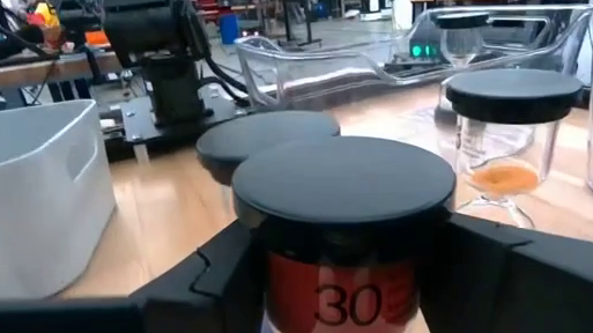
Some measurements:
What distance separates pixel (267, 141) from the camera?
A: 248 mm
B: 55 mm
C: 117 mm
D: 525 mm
C: 117 mm
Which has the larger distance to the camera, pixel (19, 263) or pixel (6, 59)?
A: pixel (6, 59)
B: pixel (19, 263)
A: pixel (6, 59)
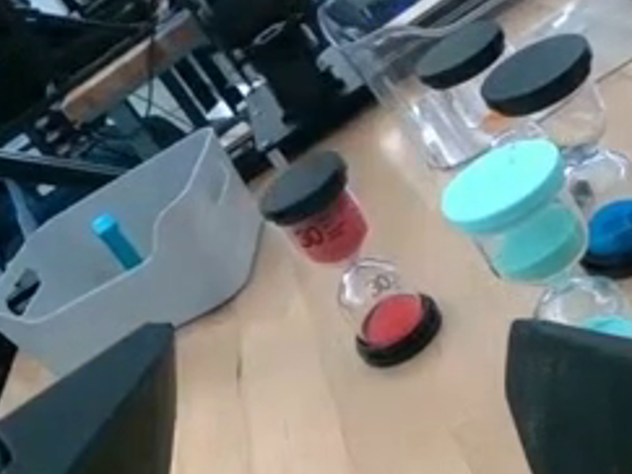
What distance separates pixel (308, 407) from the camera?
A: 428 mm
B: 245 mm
A: 428 mm
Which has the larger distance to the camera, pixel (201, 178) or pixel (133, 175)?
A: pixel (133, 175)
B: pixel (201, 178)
A: pixel (133, 175)
